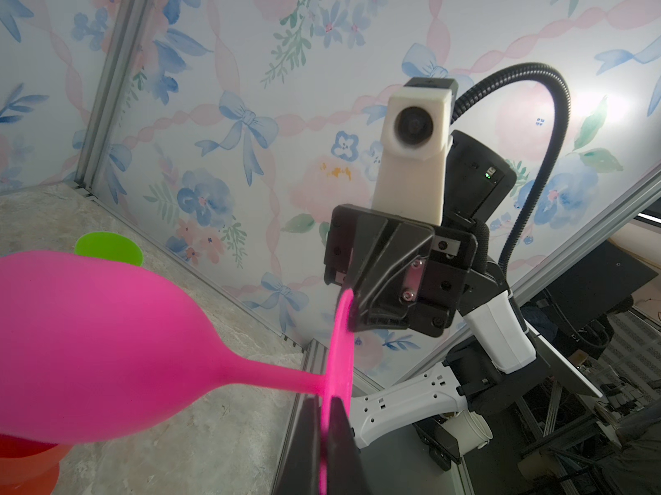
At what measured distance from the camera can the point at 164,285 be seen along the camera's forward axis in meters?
0.135

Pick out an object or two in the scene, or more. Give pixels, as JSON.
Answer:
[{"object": "green glass", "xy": [109, 248]}]

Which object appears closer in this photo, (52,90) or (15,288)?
(15,288)

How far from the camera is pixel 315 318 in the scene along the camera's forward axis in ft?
2.591

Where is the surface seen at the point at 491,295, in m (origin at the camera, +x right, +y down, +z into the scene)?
(0.184, 0.052, 0.323)

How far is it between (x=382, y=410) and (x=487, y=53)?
627 mm

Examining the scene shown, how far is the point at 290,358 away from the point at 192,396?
622mm

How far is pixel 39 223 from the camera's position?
0.534m

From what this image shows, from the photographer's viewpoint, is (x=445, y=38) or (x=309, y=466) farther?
(x=445, y=38)

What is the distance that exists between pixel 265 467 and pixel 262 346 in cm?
24.1

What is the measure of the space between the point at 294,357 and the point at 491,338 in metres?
0.484

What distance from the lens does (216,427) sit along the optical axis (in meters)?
0.479

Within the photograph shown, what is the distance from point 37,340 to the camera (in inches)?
4.01

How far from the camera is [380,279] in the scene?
0.145 meters

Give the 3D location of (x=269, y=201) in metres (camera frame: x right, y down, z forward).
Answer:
(-0.152, -0.105, 0.686)

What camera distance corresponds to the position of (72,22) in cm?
49.8

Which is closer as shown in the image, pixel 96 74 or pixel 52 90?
pixel 52 90

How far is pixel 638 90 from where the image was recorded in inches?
20.90
